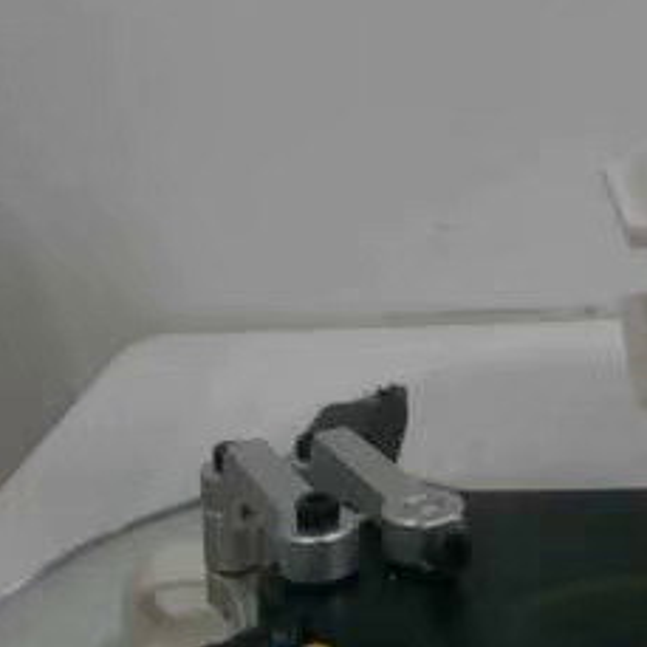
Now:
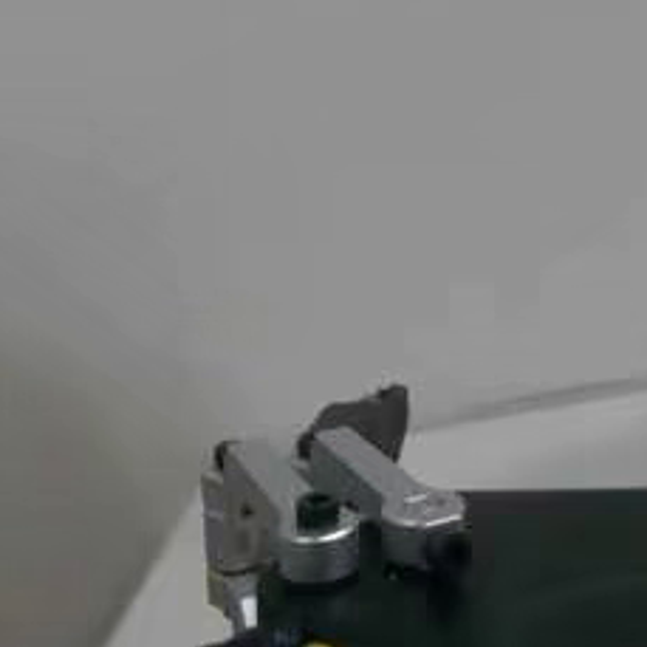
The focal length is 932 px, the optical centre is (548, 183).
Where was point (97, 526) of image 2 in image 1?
[14, 375]
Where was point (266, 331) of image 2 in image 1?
[203, 211]
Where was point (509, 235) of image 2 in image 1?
[451, 152]
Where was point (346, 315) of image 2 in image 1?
[282, 205]
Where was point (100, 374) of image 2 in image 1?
[34, 228]
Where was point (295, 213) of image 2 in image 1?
[245, 100]
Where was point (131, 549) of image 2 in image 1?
[45, 401]
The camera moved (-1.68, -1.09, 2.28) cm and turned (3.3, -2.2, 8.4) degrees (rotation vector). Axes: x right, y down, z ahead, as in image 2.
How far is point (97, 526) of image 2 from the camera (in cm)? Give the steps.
Same point in image 1: (14, 375)
Lens distortion: small
Corrected for the turn = (14, 375) rotated by (-3.3, 2.2, -8.4) degrees = (90, 500)
Parallax in y = 500 − 526 = -26 px
Pixels from centre = 500 − 183 = 317 px
Depth = (focal length × move down − pixels from centre × move ahead) ÷ parallax = (932 × (-1.09) − 317 × 2.28) ÷ (-26) = (-1015.88 − 722.76) ÷ (-26) = -1738.64 ÷ (-26) = 66.9 cm
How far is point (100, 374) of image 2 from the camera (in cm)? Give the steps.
Same point in image 1: (34, 228)
Lens distortion: small
Corrected for the turn = (34, 228) rotated by (-3.3, 2.2, -8.4) degrees = (92, 352)
Parallax in y = 352 − 374 = -22 px
Pixels from centre = 352 − 183 = 169 px
Depth = (focal length × move down − pixels from centre × move ahead) ÷ parallax = (932 × (-1.09) − 169 × 2.28) ÷ (-22) = (-1015.88 − 385.32) ÷ (-22) = -1401.2 ÷ (-22) = 63.7 cm
